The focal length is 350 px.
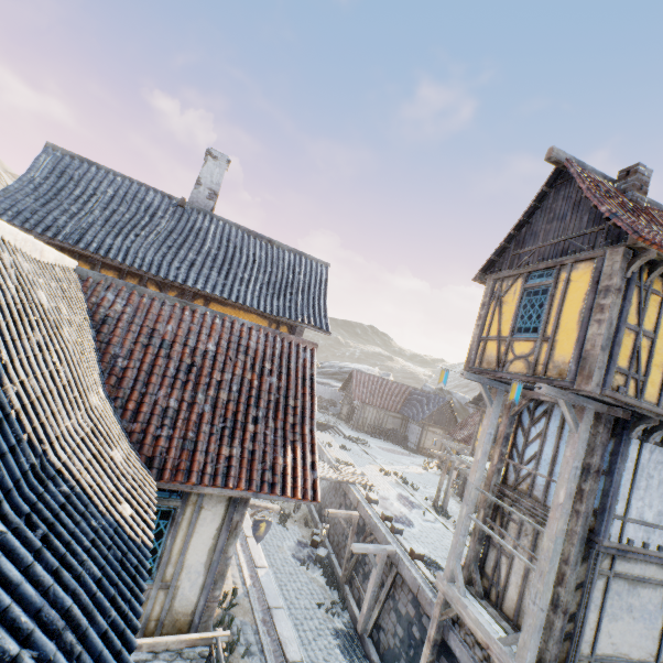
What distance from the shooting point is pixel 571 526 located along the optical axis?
7.86 m

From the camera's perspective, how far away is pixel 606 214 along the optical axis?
752cm

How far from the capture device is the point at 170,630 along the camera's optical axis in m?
6.28

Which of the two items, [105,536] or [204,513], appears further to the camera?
[204,513]

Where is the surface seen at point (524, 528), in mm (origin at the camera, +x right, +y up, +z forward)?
(5116, -5214, 9302)

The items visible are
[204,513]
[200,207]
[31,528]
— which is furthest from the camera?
[200,207]

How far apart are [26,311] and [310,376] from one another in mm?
5762

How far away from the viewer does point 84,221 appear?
10.1 meters

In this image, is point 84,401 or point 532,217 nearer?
point 84,401

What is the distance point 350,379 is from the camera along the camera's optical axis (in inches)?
1612

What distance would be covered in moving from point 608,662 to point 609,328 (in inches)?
285

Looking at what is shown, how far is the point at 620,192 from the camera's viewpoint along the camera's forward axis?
9.31 m

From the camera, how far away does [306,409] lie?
26.4 ft

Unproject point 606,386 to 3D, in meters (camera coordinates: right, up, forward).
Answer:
(5.35, -1.07, 6.84)

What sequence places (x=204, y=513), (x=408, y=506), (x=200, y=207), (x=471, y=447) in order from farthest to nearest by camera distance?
(x=471, y=447) → (x=408, y=506) → (x=200, y=207) → (x=204, y=513)

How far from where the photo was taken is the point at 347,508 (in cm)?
1821

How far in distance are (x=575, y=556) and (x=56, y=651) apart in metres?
9.44

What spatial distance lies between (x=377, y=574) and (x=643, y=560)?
319 inches

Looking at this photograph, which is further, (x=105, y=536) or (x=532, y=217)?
(x=532, y=217)

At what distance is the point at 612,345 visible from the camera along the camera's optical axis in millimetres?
6945

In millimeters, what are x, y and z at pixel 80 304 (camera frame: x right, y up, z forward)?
(-4471, 477, 6299)

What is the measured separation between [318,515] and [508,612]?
1338 centimetres

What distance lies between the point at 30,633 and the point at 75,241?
10.2 metres
